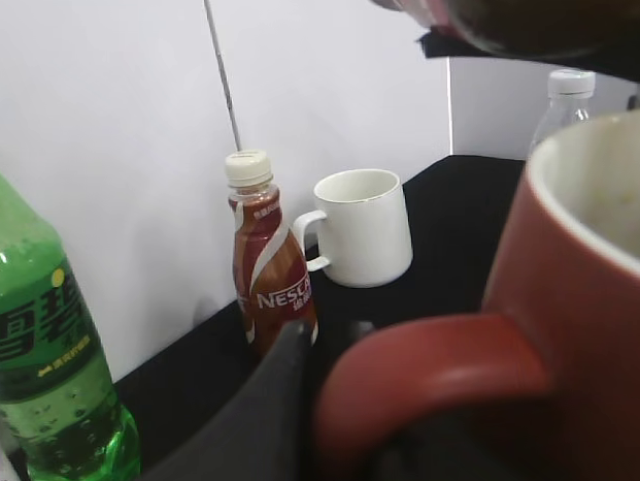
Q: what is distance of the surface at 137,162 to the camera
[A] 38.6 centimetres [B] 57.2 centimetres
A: A
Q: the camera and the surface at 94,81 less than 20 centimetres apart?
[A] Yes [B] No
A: B
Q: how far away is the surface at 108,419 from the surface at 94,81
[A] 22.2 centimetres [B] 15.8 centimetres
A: A
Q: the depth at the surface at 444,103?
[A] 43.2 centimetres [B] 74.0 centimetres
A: B
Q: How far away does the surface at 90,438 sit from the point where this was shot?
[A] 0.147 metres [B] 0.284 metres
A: B
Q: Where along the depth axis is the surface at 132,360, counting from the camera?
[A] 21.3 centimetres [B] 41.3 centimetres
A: B
